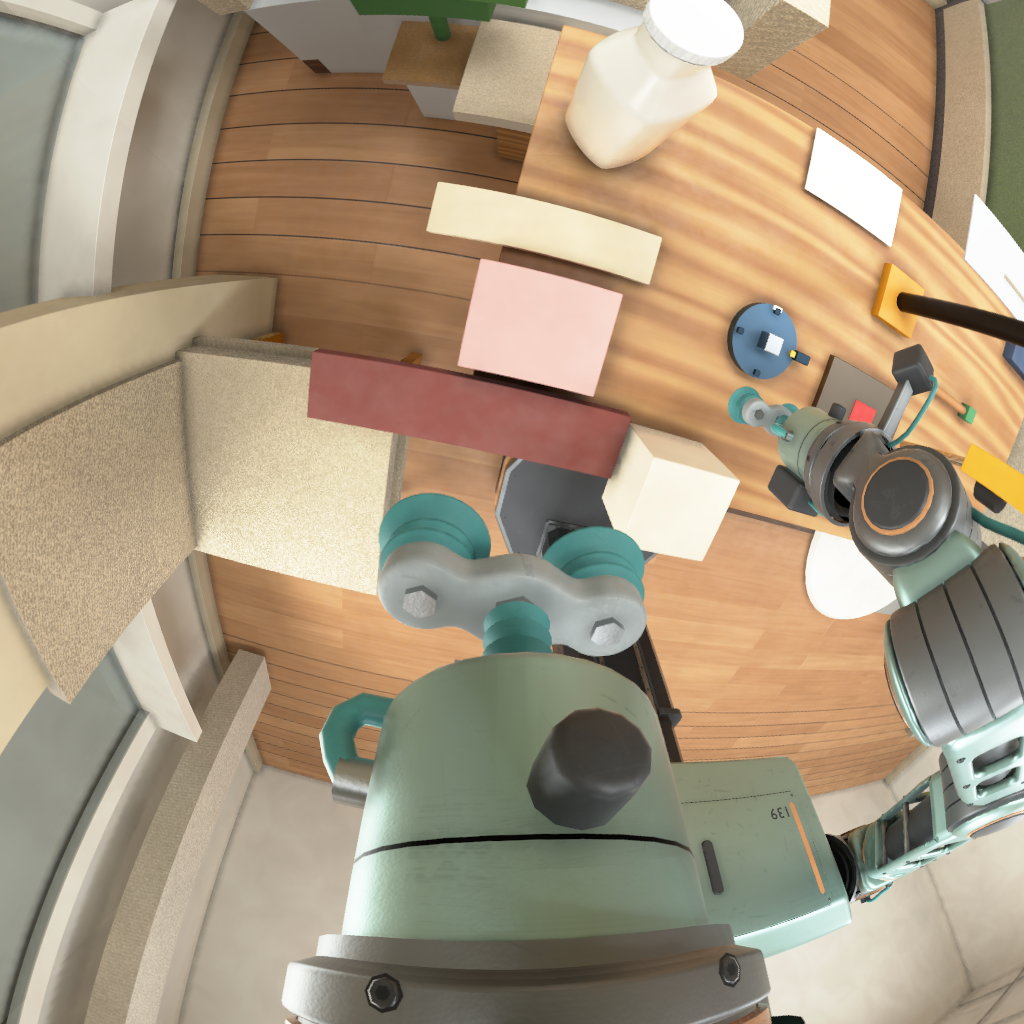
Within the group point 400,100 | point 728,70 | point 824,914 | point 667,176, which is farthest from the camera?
point 400,100

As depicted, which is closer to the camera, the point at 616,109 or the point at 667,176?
the point at 616,109

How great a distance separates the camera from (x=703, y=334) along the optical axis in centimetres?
58.4

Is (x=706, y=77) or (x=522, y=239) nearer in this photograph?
(x=706, y=77)

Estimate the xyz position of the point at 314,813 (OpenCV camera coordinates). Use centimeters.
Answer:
(-133.3, 203.5, 240.8)

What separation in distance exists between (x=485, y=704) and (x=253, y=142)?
1.722 metres

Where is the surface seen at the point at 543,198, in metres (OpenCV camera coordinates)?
(0.041, -0.410, 0.498)

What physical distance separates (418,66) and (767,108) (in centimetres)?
75.2

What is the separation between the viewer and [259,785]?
95.98 inches

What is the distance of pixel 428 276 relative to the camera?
1.224 m

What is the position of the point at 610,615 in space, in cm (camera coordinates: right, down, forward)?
(2.5, 2.6, 11.2)

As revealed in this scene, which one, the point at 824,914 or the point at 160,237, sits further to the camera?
the point at 160,237

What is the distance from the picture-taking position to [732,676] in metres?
2.094

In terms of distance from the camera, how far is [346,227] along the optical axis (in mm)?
1135

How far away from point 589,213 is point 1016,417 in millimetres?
1156

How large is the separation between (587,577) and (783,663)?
256.1cm

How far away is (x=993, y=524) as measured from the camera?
129 mm

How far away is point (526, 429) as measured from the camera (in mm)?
628

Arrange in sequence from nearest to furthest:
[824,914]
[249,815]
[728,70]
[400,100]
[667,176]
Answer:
[824,914], [667,176], [728,70], [400,100], [249,815]

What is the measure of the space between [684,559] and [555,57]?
167.3cm

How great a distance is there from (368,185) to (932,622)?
151.8cm

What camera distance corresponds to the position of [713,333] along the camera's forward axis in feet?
1.911

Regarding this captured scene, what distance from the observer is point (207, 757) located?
1383 mm
